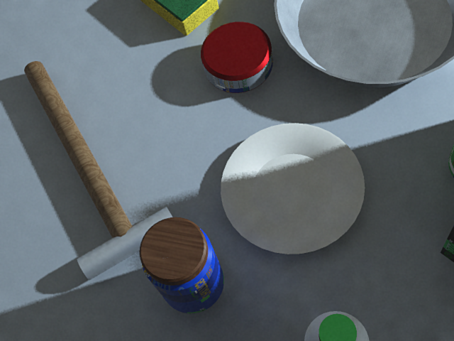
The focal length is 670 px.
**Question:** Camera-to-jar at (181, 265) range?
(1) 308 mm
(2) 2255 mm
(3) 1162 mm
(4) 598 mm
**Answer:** (4)

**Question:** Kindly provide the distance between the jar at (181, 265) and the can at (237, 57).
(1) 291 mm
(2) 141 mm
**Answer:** (1)

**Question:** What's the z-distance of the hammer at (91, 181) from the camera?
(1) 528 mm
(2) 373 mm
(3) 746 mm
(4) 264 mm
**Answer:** (3)

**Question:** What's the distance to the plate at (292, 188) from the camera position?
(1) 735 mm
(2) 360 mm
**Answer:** (1)

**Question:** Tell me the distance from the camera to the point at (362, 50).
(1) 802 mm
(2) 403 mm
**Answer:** (1)

